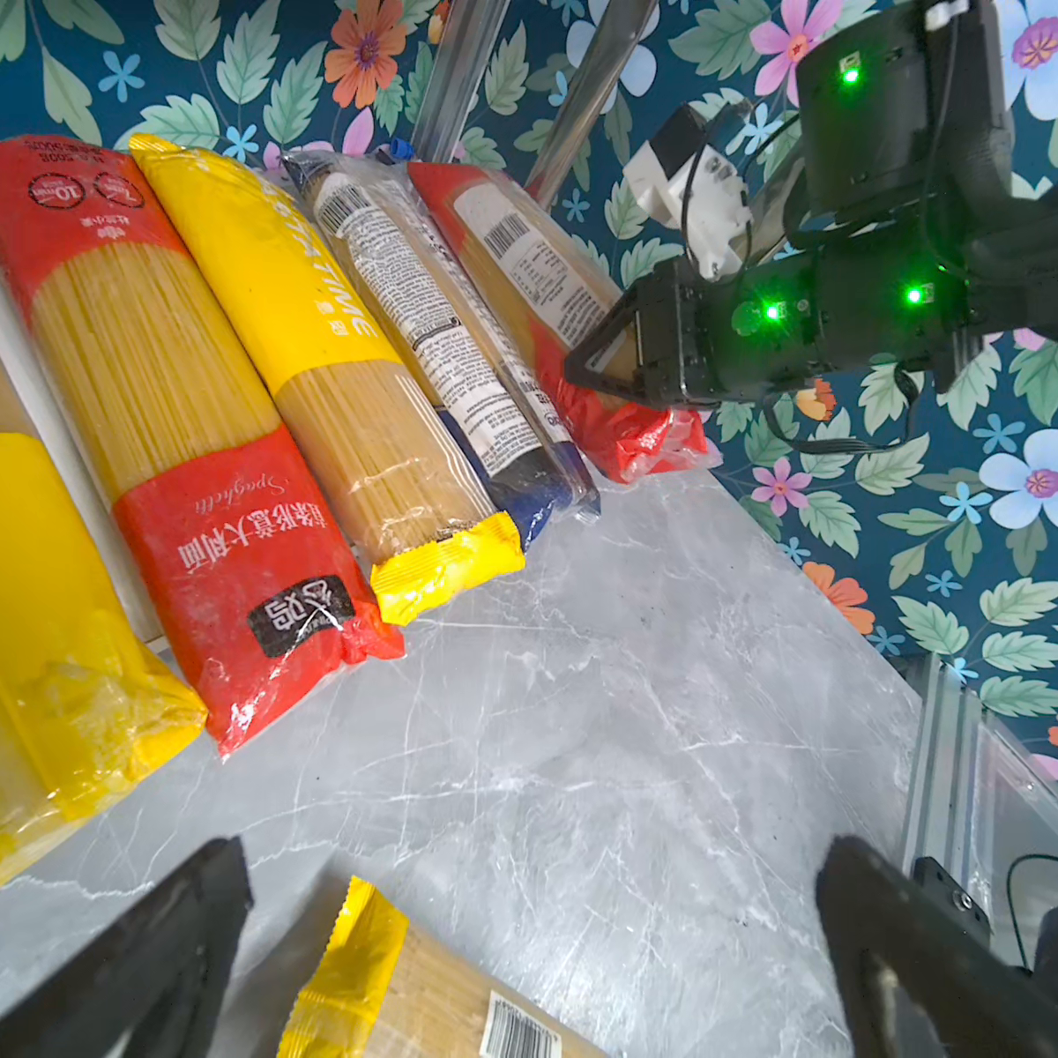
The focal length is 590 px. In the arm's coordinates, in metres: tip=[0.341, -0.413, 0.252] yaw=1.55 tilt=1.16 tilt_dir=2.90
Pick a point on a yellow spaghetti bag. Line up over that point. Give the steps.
Yellow spaghetti bag: at (423, 523)
Spot straight below the gripper: (304, 951)
Error right in the picture ~ 0.001 m
Error up in the picture ~ 0.152 m
Picture right, in the arm's axes = (cos(yaw), sin(yaw)) = (cos(1.55), sin(1.55)) = (0.021, 1.000)
Picture up, in the arm's axes = (-sin(yaw), cos(yaw)) = (-1.000, 0.021)
Move = error right * picture right + error up * picture up = 0.001 * (0.021, 1.000) + 0.152 * (-1.000, 0.021) = (-0.152, 0.004) m
Goal = tip + move = (0.341, -0.413) + (-0.152, 0.004) = (0.189, -0.409) m
Distance to move = sqrt((-0.152)**2 + 0.004**2) = 0.152 m
Lined up to begin with (within 0.02 m)? 0.152 >= 0.02, so no
